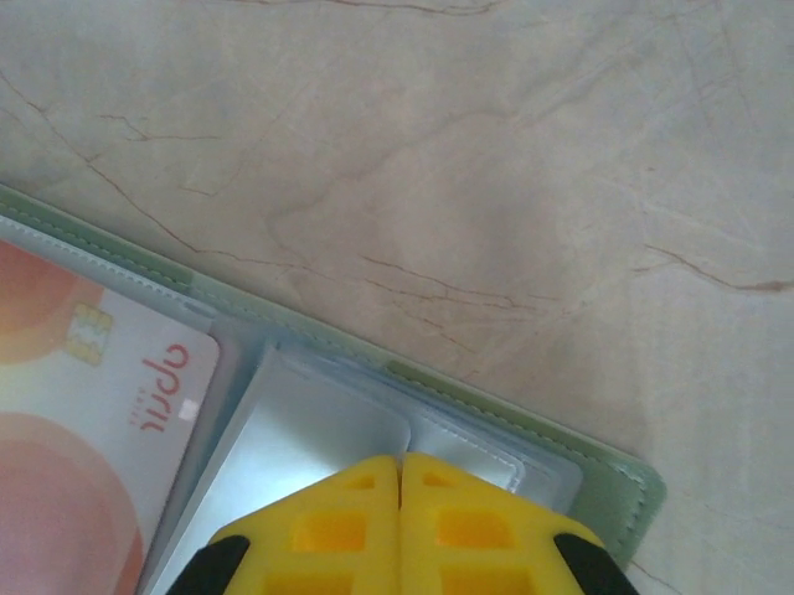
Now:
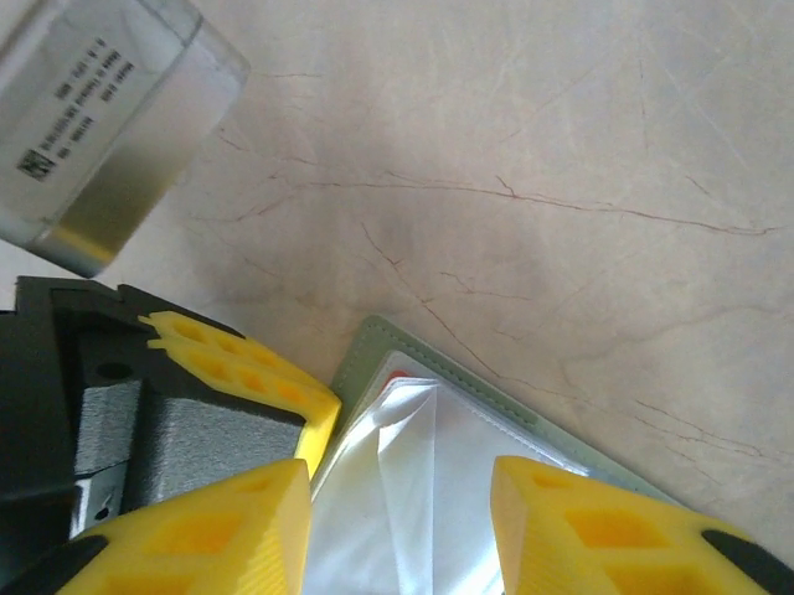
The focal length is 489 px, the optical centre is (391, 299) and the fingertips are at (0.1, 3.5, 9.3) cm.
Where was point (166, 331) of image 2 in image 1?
out of view
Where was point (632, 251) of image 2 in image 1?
[335, 53]
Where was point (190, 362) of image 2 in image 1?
out of view
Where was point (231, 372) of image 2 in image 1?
out of view
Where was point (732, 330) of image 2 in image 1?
[465, 145]
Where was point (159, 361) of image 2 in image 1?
out of view
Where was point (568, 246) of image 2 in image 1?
[258, 57]
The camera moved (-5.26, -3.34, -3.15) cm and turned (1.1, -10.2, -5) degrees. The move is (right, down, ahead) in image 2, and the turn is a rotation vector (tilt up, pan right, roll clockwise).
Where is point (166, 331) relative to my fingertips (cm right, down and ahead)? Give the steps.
In image 1: out of view, so can't triangulate
Estimated depth ≈ 11.7 cm
Right of the camera = (x − centre x) × depth / focal length = (166 − 391) × 11.7 / 489 = -5.4 cm
Down from the camera = (y − centre y) × depth / focal length = (331 − 299) × 11.7 / 489 = 0.8 cm
Offset = (right, down, depth) − fingertips = (-5.4, 0.8, 11.7) − (0.1, 3.5, 9.3) = (-5.5, -2.7, 2.4) cm
Between the fingers? no
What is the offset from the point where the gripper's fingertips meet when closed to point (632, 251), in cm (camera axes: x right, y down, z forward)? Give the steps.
In image 1: (335, 53)
Lens distortion: small
With the camera's turn undone = (335, 53) rotated by (-1.1, 10.2, 5) degrees = (443, 65)
Parallax in x = 443 − 632 = -189 px
Pixels from centre = 443 − 391 = 52 px
Depth = (focal length × move right − pixels from centre × move ahead) / parallax = (489 × (-5.26) − 52 × (-3.15)) / (-189) = (-2572.14 − (-163.8)) / (-189) = -2408.34 / (-189) = 12.7 cm
Right of the camera = (x − centre x) × depth / focal length = (632 − 391) × 12.7 / 489 = 6.3 cm
Down from the camera = (y − centre y) × depth / focal length = (251 − 299) × 12.7 / 489 = -1.2 cm
Offset = (right, down, depth) − fingertips = (6.3, -1.2, 12.7) − (0.1, 3.5, 9.3) = (6.2, -4.7, 3.4) cm
Between the fingers? no
